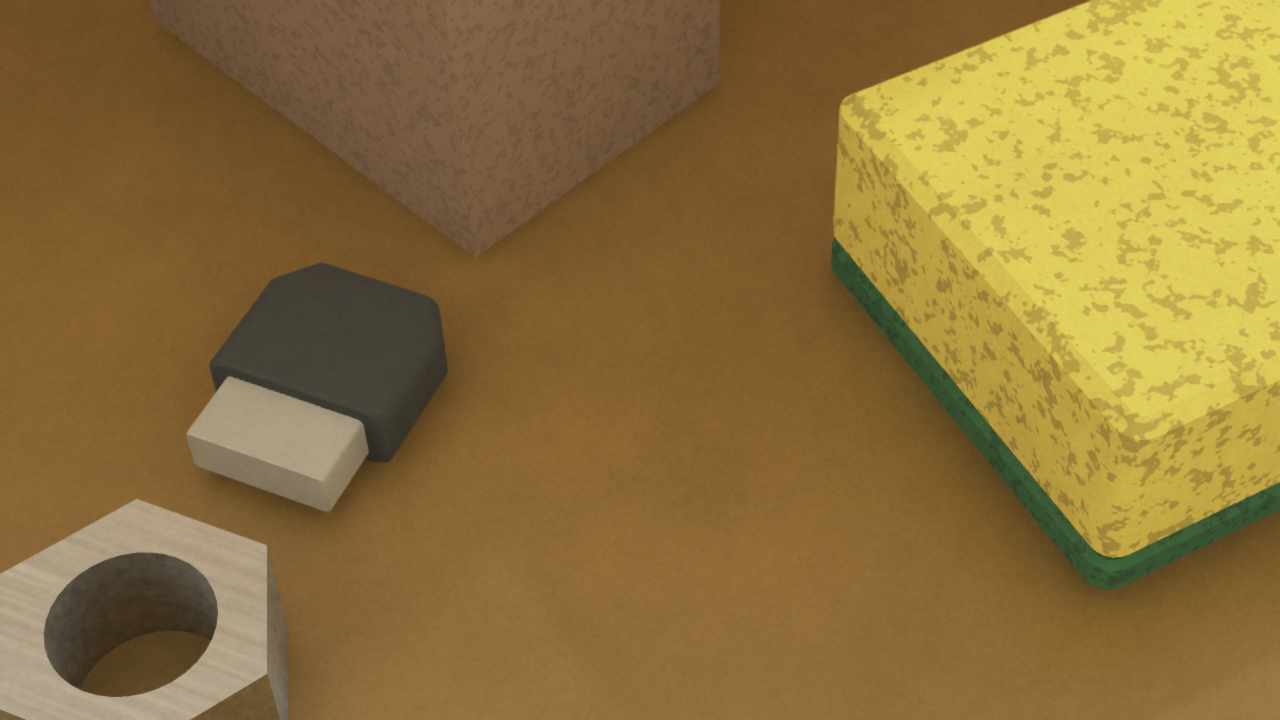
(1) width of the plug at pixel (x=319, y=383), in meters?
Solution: Close to 0.028 metres.
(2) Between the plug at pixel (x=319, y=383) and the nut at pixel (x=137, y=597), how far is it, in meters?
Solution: 0.038 metres or so.
